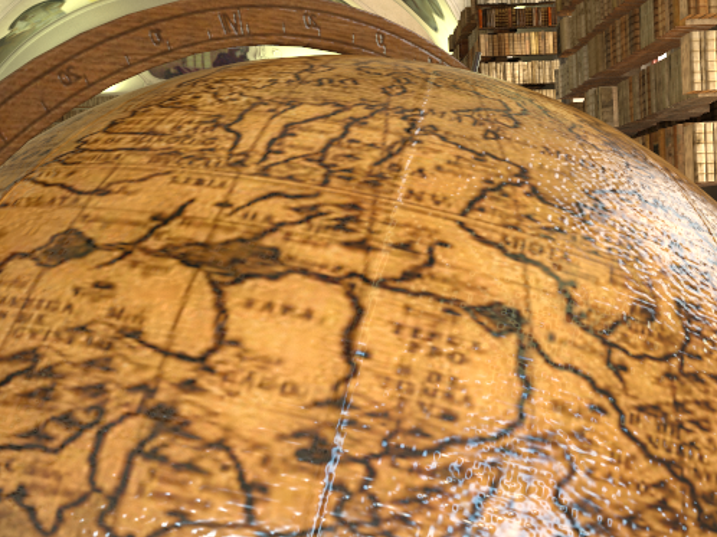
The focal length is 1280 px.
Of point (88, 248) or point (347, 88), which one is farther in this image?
point (347, 88)

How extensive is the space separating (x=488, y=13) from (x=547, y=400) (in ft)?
43.5

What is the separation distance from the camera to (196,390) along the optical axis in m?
0.69

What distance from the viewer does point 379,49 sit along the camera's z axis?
113cm

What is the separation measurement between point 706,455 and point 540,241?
160mm

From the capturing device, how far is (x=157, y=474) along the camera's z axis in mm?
672

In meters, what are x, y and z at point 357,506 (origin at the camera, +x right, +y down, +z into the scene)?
(0.00, 0.12, 0.66)

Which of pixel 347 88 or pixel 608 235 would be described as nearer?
pixel 608 235

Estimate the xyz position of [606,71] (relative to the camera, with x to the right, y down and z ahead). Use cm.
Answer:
(153, -122, 784)

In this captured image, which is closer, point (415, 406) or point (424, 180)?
point (415, 406)

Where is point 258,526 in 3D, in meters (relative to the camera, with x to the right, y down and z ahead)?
(-0.05, 0.13, 0.65)

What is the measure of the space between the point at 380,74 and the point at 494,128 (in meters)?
0.11

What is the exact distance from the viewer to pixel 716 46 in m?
5.80

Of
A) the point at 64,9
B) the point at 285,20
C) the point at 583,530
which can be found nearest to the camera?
the point at 583,530

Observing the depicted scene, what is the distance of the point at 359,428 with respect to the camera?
0.67 m

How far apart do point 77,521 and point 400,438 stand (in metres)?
0.17

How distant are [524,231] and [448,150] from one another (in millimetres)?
81

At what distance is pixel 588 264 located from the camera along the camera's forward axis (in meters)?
0.76

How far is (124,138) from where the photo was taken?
853mm

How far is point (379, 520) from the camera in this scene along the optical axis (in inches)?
25.8

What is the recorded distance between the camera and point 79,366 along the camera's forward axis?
715mm

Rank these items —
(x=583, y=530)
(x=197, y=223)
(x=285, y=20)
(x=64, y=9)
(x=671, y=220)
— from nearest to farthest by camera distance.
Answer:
(x=583, y=530)
(x=197, y=223)
(x=671, y=220)
(x=285, y=20)
(x=64, y=9)

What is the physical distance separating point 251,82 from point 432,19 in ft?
77.0
